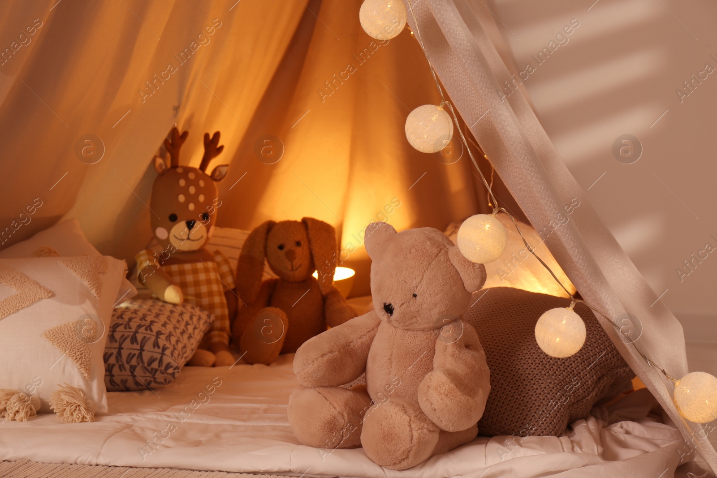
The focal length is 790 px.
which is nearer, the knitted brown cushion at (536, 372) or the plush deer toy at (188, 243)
the knitted brown cushion
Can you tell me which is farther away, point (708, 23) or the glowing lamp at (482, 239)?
point (708, 23)
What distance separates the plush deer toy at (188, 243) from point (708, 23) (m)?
around 1.07 m
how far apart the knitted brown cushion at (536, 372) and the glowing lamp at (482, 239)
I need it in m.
around 0.32 m
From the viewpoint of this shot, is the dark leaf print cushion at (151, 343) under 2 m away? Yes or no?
yes
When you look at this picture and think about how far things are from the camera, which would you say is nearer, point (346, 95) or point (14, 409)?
point (14, 409)
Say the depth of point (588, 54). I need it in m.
around 1.25 m
